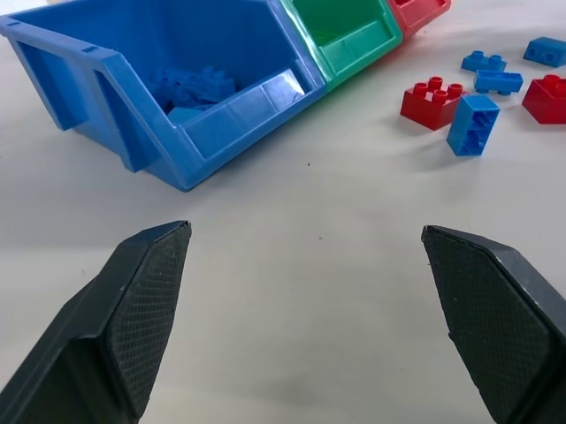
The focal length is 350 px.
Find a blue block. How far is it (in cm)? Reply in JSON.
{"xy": [476, 112], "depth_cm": 20.8}
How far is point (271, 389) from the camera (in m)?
0.123
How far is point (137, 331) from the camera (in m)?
0.066
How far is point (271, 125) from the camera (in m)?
0.213
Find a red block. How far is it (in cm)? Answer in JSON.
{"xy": [545, 99], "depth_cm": 24.8}
